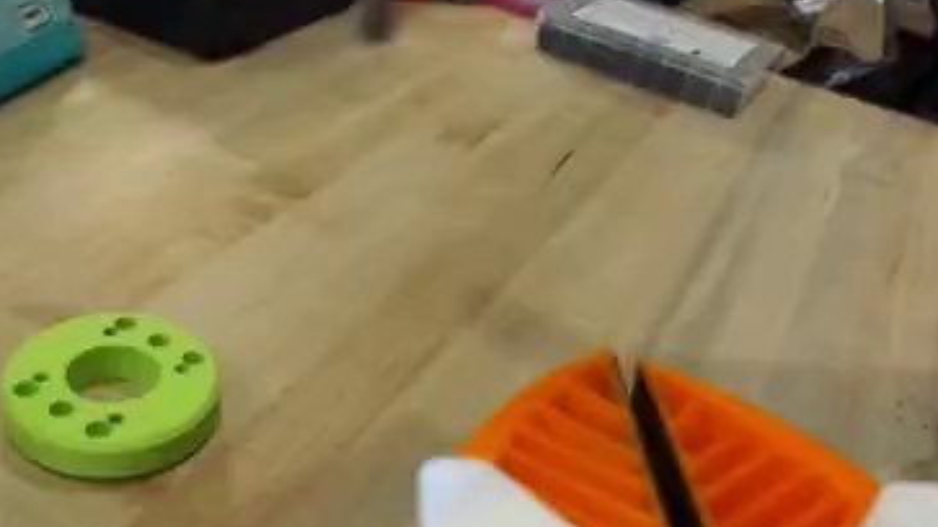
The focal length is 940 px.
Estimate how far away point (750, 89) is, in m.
0.784
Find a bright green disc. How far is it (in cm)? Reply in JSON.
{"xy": [109, 381], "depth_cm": 41.0}
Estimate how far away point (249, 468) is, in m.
0.387
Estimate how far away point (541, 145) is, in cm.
68.1
